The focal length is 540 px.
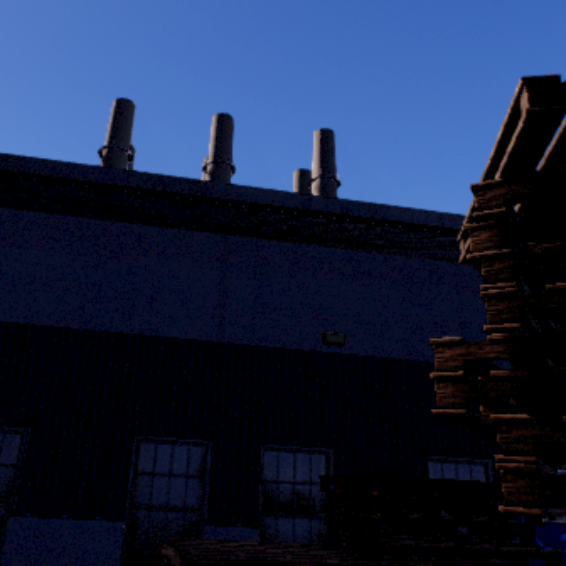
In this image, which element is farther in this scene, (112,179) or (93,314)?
(93,314)

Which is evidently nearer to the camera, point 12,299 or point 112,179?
point 112,179

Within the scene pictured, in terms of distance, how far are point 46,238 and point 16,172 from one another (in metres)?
6.43

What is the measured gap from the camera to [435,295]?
13.2 meters

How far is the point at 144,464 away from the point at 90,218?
5254 mm

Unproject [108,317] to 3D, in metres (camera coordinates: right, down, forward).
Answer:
(-3.66, 0.69, 11.03)

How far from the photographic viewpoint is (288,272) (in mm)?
12415

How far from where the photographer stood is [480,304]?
13409 mm

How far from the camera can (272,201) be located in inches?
230

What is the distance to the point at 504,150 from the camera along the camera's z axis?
3.23 meters

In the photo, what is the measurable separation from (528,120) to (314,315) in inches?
381

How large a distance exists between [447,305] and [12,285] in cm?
975

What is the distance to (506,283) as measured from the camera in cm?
296

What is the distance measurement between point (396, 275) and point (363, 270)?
0.84m

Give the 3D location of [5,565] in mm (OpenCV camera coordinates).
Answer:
(-4807, 4841, 9213)

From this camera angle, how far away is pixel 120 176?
547cm

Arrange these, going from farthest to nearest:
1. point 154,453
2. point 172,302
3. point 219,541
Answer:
point 172,302
point 154,453
point 219,541

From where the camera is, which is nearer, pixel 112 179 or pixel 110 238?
pixel 112 179

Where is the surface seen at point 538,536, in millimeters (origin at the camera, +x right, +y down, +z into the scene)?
(3103, 3087, 7150)

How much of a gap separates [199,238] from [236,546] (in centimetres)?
701

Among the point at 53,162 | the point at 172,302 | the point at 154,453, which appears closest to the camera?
the point at 53,162

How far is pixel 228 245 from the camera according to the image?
40.2 feet

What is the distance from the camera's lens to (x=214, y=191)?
5.70m
